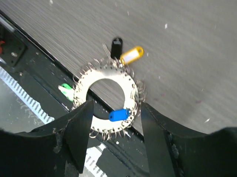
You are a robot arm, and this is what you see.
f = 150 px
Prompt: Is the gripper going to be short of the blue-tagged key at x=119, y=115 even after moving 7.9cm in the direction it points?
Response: No

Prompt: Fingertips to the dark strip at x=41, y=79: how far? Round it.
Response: Approximately 27cm.

